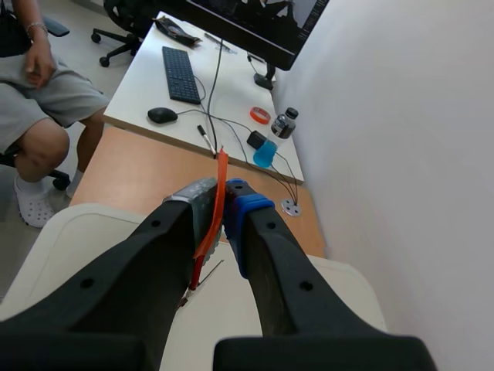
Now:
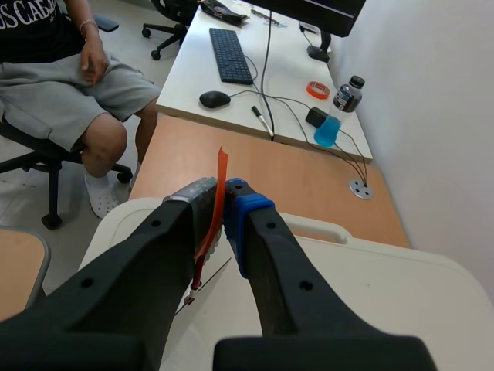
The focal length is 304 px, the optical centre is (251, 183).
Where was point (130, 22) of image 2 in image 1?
[80, 25]
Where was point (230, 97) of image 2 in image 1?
[177, 115]
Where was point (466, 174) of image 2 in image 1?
[373, 198]
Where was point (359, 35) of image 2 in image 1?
[300, 70]
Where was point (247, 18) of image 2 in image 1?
[200, 41]
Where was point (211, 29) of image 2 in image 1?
[164, 48]
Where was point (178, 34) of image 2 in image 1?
[130, 44]
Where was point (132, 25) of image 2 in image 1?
[82, 29]
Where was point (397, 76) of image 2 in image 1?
[327, 111]
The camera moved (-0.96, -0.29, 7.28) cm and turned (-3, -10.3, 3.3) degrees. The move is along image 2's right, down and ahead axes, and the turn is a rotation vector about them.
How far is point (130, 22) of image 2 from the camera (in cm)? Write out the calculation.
Same point in image 1: (80, 25)
Lens distortion: small
Corrected for the turn = (80, 25) rotated by (3, 10.3, -3.3) degrees = (134, 26)
Parallax in x = 134 − 130 = 4 px, too small to triangulate
Depth by eye ≈ 254.0 cm
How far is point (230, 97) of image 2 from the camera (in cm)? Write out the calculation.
Same point in image 1: (177, 115)
Lens distortion: small
Corrected for the turn = (177, 115) rotated by (3, 10.3, -3.3) degrees = (228, 103)
Parallax in y = 103 − 97 = 6 px, too small to triangulate
Depth by eye ≈ 94.2 cm
